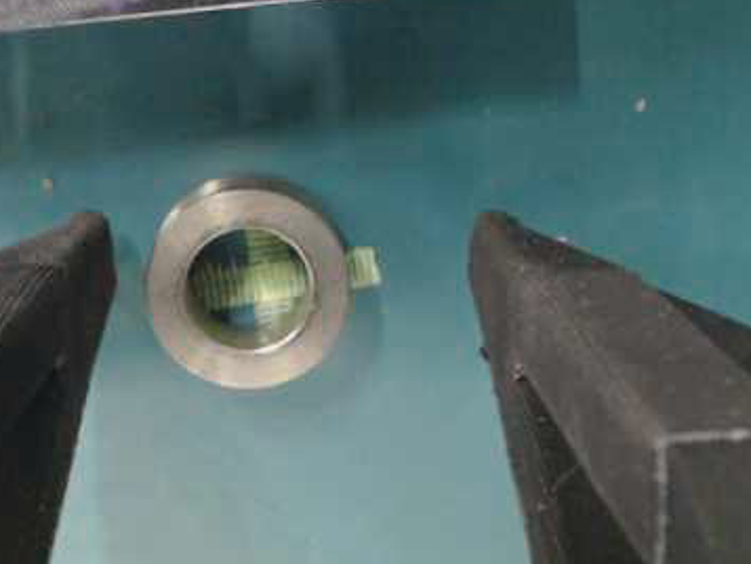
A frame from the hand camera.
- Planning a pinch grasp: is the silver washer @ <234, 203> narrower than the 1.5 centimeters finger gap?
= No.
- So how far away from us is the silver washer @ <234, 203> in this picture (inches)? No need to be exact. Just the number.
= 7
